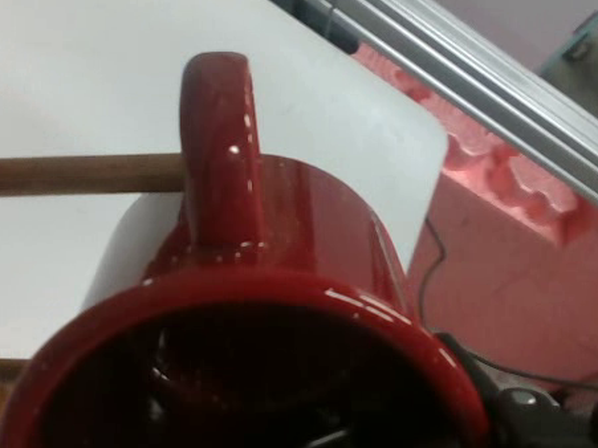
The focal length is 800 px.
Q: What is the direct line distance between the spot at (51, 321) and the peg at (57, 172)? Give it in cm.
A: I get 30.3 centimeters.
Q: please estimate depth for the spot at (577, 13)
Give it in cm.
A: Around 99.9 centimeters.
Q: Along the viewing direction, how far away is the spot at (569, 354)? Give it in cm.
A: It's about 128.8 centimeters away.
